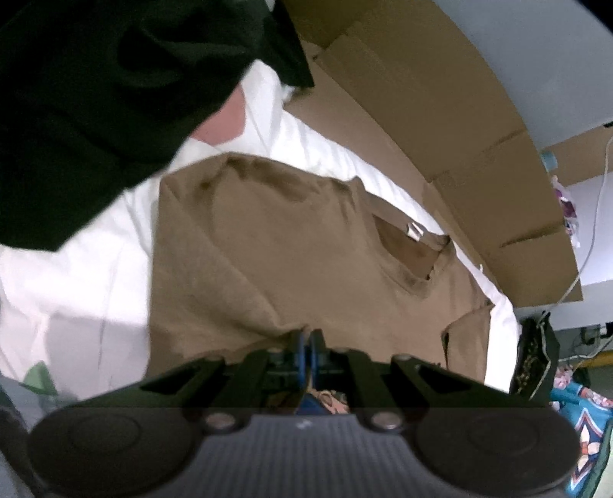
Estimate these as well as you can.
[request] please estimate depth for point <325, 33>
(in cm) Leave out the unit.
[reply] 31.8
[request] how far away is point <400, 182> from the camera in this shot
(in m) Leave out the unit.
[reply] 0.396
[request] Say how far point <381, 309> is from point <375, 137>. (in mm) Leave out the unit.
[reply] 267
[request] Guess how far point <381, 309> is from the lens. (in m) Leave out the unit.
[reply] 0.293
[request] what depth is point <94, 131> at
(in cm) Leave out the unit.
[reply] 12.5
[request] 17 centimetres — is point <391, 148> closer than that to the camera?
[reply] no
